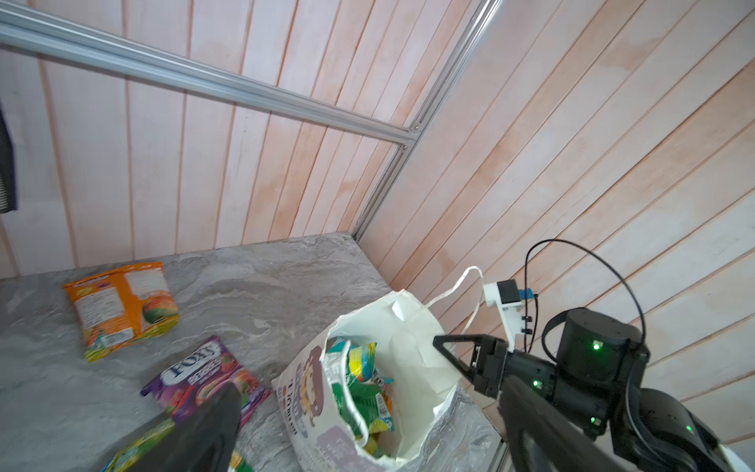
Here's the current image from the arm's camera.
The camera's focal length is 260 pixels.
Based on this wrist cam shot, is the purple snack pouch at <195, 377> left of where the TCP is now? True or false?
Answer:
True
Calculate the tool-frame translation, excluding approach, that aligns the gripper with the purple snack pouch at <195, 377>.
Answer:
Left: 0.272 m, down: 0.272 m
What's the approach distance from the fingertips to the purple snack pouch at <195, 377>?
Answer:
0.214 m
